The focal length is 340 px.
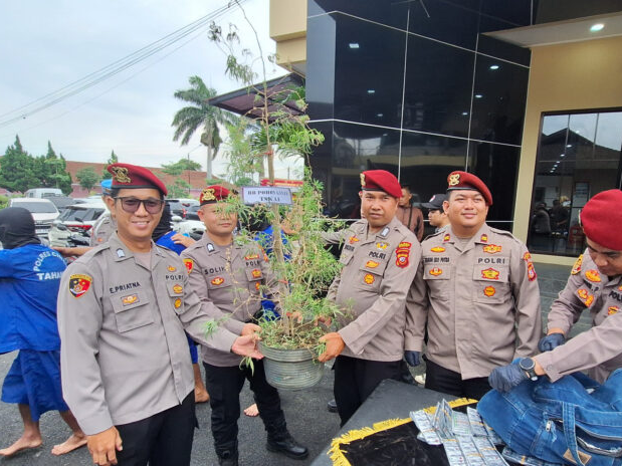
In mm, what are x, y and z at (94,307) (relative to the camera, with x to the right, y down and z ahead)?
(-864, 300, 1411)

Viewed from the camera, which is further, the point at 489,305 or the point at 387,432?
the point at 489,305

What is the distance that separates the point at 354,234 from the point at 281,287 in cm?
69

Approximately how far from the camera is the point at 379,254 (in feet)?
6.59

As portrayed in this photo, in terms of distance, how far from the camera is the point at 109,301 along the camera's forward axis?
4.77ft

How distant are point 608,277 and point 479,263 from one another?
558mm

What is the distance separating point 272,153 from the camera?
5.50ft

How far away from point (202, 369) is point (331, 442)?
3079 millimetres

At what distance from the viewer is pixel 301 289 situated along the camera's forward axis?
1679mm

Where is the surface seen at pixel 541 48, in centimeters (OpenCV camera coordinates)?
(448, -358, 654)

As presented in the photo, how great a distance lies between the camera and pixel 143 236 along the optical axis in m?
1.55

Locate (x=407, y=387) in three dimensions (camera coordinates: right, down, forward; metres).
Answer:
(0.50, 0.80, 1.77)

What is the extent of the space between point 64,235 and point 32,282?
22.1 ft

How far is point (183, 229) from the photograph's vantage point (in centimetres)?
1186

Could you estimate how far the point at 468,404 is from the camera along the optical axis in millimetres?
1618

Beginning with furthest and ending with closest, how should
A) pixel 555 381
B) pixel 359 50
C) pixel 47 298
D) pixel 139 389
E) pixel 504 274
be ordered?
pixel 359 50 → pixel 47 298 → pixel 504 274 → pixel 139 389 → pixel 555 381

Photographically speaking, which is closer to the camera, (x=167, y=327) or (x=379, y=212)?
(x=167, y=327)

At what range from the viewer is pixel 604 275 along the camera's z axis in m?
1.61

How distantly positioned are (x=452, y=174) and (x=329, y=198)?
306 centimetres

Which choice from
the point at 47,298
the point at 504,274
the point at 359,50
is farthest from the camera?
the point at 359,50

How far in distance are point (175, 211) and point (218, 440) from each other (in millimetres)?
19055

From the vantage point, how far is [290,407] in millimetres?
3208

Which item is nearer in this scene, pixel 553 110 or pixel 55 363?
pixel 55 363
